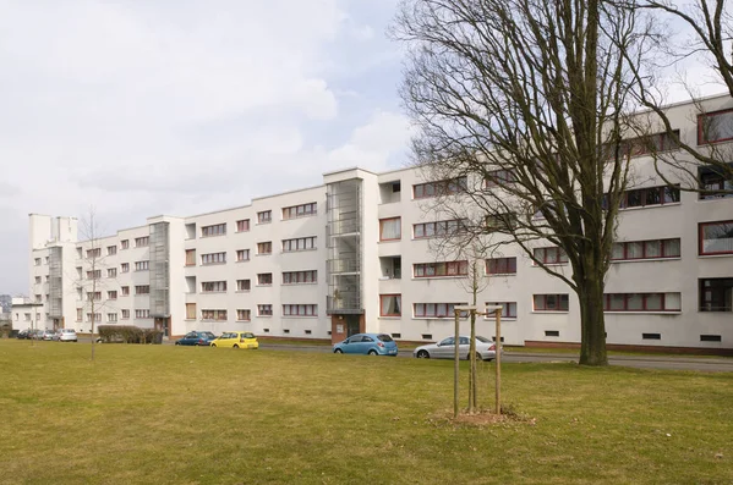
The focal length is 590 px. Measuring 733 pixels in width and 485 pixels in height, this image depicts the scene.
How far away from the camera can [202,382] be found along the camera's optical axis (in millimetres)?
16827

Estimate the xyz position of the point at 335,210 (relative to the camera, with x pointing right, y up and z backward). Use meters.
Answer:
(-2.67, 2.77, -51.12)

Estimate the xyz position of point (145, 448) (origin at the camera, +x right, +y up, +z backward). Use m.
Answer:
(-3.44, -3.21, -9.10)

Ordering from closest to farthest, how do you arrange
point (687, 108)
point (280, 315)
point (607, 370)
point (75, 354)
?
point (607, 370), point (75, 354), point (687, 108), point (280, 315)

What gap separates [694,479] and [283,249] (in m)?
51.9

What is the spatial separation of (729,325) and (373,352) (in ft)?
63.4

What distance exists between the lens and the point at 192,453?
341 inches

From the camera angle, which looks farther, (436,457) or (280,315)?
(280,315)

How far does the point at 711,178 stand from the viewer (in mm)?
32455

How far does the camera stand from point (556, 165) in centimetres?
2008

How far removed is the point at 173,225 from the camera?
6966 centimetres

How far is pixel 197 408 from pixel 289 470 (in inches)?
219

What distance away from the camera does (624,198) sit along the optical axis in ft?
118

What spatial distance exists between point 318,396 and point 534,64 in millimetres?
12911

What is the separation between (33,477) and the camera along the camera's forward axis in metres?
7.82

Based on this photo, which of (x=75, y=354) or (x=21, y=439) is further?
(x=75, y=354)

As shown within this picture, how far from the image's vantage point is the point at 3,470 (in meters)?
8.18

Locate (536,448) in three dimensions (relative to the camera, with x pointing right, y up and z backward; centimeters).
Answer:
(240, -292, -829)

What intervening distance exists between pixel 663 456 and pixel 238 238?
57333 mm

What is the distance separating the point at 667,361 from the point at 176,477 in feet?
93.0

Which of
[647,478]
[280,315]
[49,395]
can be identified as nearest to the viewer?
[647,478]

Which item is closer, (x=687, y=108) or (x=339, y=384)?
(x=339, y=384)

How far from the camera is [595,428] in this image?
957 centimetres
